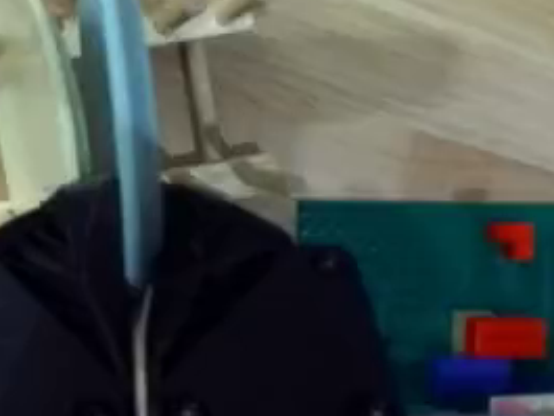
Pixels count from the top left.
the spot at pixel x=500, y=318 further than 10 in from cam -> yes
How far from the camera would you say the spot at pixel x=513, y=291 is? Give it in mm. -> Estimated at 379 mm.
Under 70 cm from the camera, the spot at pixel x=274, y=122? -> yes
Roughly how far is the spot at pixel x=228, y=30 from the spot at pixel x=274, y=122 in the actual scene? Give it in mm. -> It comes to 47 mm.
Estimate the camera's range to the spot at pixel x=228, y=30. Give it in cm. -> That's 31.6 cm.
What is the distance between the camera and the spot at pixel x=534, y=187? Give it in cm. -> About 38.4 cm.
